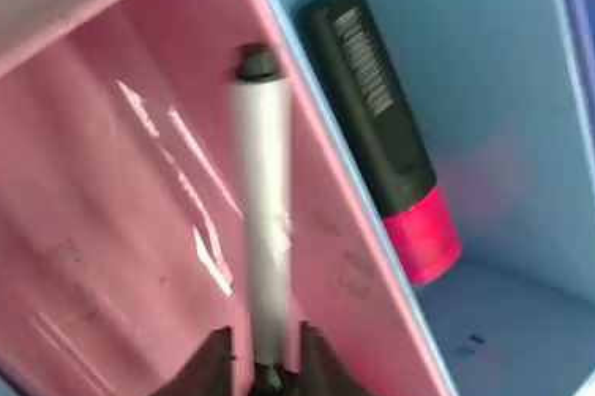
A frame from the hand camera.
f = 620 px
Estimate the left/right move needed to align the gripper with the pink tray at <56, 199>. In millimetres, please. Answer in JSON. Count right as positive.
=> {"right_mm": -56}
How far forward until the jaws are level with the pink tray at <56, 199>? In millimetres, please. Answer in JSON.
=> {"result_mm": 40}
